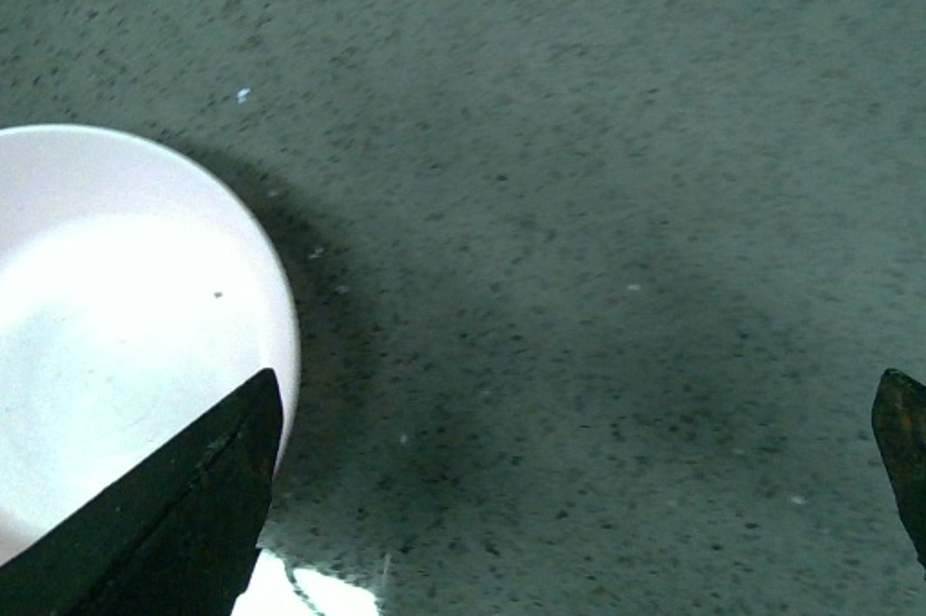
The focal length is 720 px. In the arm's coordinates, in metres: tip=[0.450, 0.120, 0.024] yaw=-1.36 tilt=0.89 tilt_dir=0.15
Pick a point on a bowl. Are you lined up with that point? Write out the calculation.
Bowl: pixel (78, 346)
Spot straight below the gripper: (492, 445)
Gap right in the image ≈ -0.122 m
Gap up in the image ≈ 0.024 m
Image right, in the arm's axes = (cos(yaw), sin(yaw)) = (cos(-1.36), sin(-1.36)) = (0.209, -0.978)
Image up, in the arm's axes = (-sin(yaw), cos(yaw)) = (0.978, 0.209)
Move = gap right × image right + gap up × image up = -0.122 × (0.209, -0.978) + 0.024 × (0.978, 0.209) = (-0.002, 0.124) m
Target = tip + move = (0.450, 0.120) + (-0.002, 0.124) = (0.448, 0.244) m
Length of the move = √((-0.002)² + 0.124²) = 0.124 m
Lined up (within 0.02 m)? 0.124 ≥ 0.02, so no
